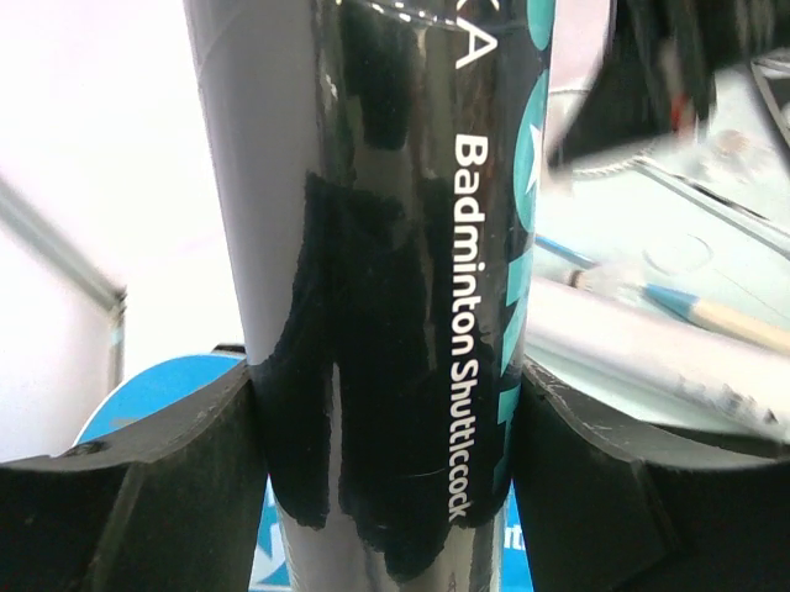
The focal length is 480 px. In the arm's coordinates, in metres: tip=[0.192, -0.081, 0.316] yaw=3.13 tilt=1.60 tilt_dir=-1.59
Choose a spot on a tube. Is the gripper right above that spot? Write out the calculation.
Tube: at (374, 128)
Going straight down, the gripper lands at: (393, 356)
Gap right in the picture ≈ 0.020 m (as if seen from straight overhead; perspective puts the point's pixel left of the landing spot)
Gap up in the picture ≈ -0.018 m (as if seen from straight overhead; perspective puts the point's pixel above the landing spot)
Picture right, in the arm's axes = (cos(yaw), sin(yaw)) = (cos(3.13), sin(3.13)) = (-1.000, 0.012)
Picture up, in the arm's axes = (-sin(yaw), cos(yaw)) = (-0.012, -1.000)
Move = gap right × picture right + gap up × picture up = 0.020 × (-1.000, 0.012) + (-0.018) × (-0.012, -1.000) = (-0.020, 0.018) m
Target = tip + move = (0.192, -0.081) + (-0.020, 0.018) = (0.172, -0.063) m
Length of the move = √((-0.020)² + 0.018²) = 0.027 m
Lined up (within 0.02 m)? 0.027 ≥ 0.02, so no
